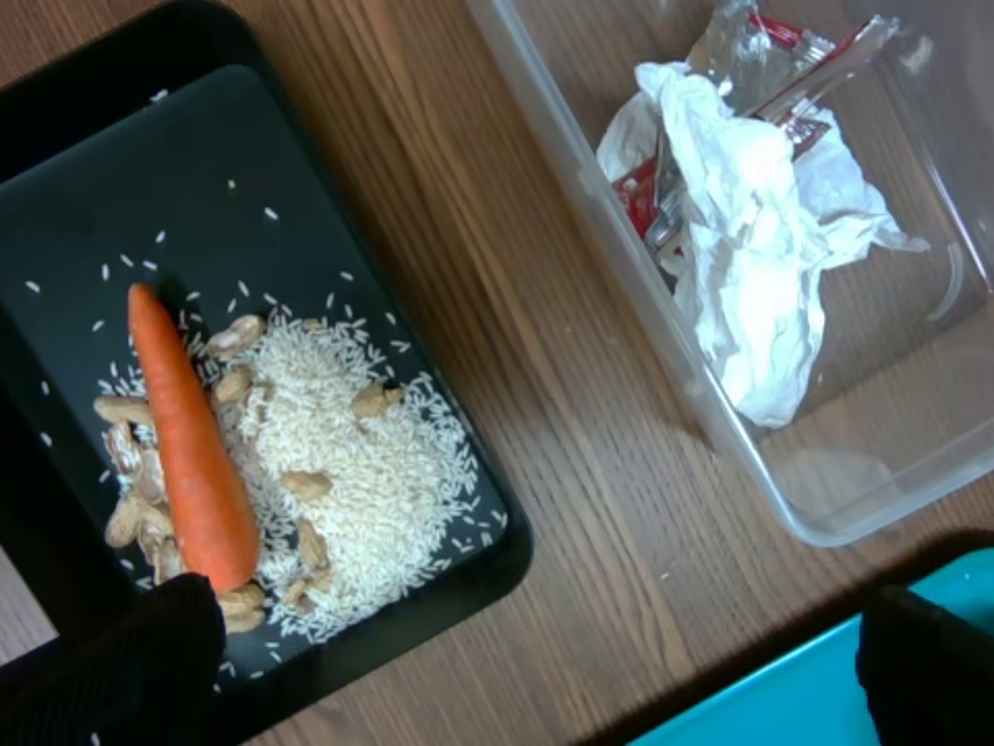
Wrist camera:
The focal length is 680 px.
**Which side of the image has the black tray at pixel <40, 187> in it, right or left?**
Left.

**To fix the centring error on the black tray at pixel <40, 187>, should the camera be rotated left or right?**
Left.

